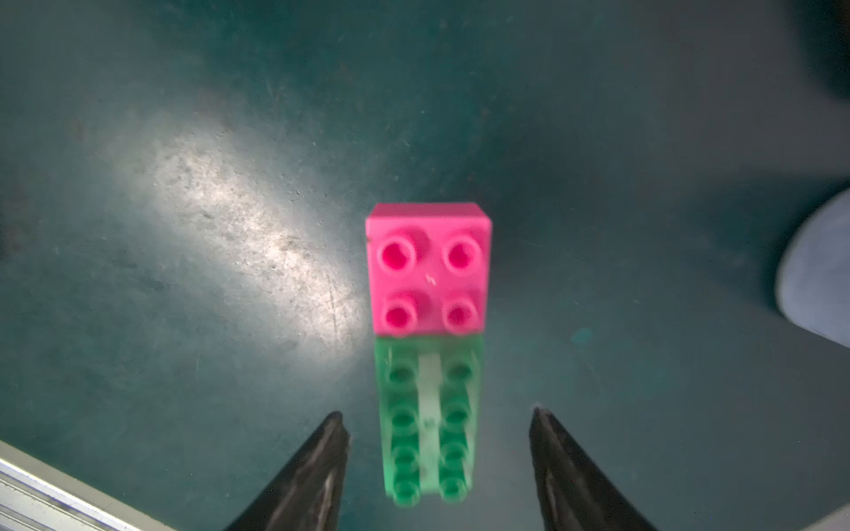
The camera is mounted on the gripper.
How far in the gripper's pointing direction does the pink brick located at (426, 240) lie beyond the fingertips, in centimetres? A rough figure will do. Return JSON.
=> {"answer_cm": 1}
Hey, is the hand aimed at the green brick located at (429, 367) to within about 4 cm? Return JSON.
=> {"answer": true}
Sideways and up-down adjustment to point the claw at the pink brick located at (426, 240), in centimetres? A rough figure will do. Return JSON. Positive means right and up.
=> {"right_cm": 0, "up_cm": 6}
